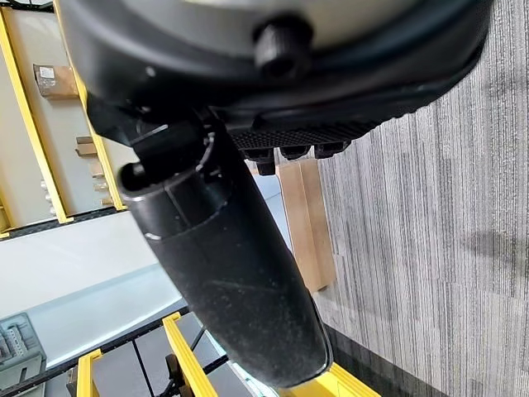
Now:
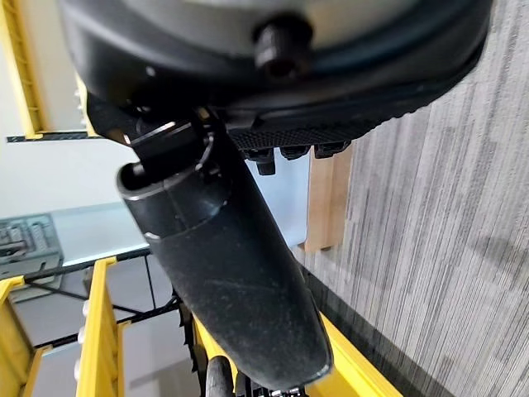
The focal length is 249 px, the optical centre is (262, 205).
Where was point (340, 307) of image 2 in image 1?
[352, 349]
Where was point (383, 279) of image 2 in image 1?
[387, 310]
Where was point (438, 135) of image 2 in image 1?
[395, 161]
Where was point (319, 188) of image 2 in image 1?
[300, 230]
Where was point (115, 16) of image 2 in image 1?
on the gripper
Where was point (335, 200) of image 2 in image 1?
[318, 238]
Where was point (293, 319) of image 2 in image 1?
on the gripper
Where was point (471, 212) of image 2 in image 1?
[449, 227]
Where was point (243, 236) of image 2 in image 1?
on the gripper
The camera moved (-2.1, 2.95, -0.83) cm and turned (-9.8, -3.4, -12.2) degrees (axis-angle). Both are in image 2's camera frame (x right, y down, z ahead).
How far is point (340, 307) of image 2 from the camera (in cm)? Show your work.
Match in image 1: (352, 349)
Lens distortion: small
Corrected for the turn = (352, 349) rotated by (9.8, 3.4, 12.2) degrees = (334, 315)
Disparity in y = 315 - 307 = 8 px, too small to triangulate
Estimated depth ≈ 103.8 cm
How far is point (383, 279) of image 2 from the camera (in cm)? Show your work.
Match in image 1: (387, 310)
Lens distortion: small
Corrected for the turn = (387, 310) rotated by (9.8, 3.4, 12.2) degrees = (377, 289)
Disparity in y = 289 - 279 = 10 px
Pixels from centre = 289 - 205 = 84 px
Depth = (focal length · move down - pixels from centre · move ahead) / disparity = (249 · 2.95 - 84 · (-0.83)) / 10 = (734.55 - (-69.72)) / 10 = 804.27 / 10 = 80.4 cm
